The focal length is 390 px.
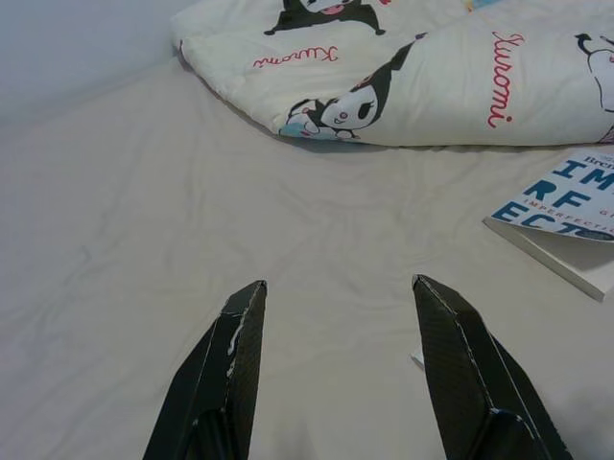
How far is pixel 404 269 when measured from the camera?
432mm

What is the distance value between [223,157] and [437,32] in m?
0.350

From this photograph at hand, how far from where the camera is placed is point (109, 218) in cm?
51.3

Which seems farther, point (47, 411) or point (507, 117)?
point (507, 117)

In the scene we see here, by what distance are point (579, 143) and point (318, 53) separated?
0.408 metres

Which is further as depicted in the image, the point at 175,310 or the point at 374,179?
the point at 374,179

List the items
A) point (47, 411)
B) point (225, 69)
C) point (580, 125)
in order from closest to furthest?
point (47, 411)
point (580, 125)
point (225, 69)

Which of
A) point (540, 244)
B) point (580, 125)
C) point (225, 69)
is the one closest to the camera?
point (540, 244)

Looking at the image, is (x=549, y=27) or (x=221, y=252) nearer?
(x=221, y=252)

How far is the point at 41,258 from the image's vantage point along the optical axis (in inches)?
18.62

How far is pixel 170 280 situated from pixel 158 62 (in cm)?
51.6

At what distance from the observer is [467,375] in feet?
0.250

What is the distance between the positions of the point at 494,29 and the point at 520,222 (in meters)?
0.294

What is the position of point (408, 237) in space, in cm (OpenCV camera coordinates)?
(11.5, 0.9, 46.1)

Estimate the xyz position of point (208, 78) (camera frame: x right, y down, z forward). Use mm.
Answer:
(-175, -262, 676)

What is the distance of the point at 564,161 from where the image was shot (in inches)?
20.23

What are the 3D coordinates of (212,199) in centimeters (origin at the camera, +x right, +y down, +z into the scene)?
(-13.0, -4.0, 52.4)

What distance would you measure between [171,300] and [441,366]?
38.5 centimetres

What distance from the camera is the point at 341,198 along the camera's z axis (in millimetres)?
510

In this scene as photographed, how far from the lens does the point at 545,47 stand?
1.696 ft

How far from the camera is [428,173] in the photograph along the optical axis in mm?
531

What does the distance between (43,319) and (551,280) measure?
0.537 metres

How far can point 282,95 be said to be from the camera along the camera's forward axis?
58.5 cm
